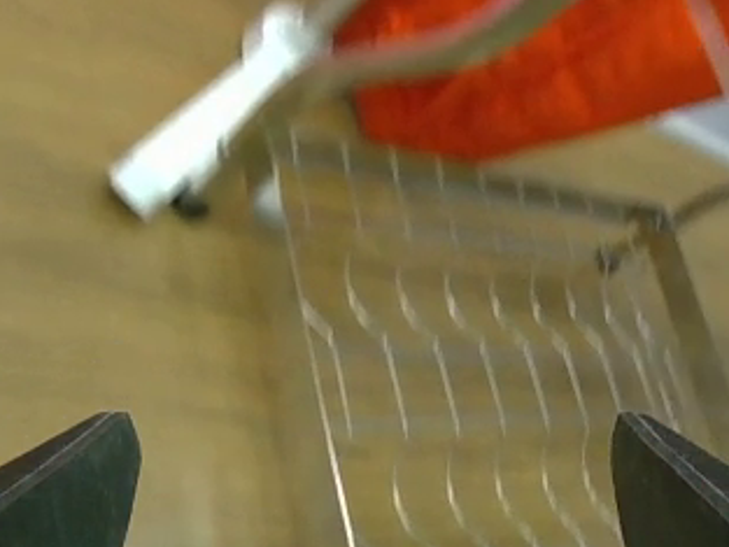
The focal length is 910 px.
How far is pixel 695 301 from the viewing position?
0.676 meters

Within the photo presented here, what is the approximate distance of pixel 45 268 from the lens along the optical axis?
1.544ft

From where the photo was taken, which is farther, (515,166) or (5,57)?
(515,166)

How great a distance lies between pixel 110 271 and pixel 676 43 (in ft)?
1.041

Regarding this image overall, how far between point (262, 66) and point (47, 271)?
0.202 meters

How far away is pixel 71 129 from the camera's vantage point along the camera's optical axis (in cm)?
51.6

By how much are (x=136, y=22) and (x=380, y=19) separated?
0.497 ft

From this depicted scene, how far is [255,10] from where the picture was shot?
646 mm

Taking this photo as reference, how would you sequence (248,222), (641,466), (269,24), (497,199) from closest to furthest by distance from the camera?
(641,466) < (248,222) < (269,24) < (497,199)

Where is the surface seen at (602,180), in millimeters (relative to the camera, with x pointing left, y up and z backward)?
(-213, 83, -814)

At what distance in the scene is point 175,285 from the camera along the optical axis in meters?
0.510

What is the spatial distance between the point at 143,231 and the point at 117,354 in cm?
7.7

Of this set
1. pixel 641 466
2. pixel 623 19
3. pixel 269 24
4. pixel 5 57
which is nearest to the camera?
pixel 641 466

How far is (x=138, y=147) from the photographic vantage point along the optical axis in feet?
1.763

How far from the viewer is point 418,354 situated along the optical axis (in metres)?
0.588

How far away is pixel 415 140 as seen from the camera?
0.601m

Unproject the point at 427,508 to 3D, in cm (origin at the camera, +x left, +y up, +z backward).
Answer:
(-3.8, -14.1, -53.9)

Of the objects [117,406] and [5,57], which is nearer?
[117,406]

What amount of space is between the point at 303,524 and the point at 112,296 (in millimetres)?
158

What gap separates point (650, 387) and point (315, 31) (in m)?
0.375

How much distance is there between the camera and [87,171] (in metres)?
0.510

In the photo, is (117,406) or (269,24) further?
(269,24)

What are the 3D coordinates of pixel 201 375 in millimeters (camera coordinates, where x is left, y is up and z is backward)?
(87, -55, -494)
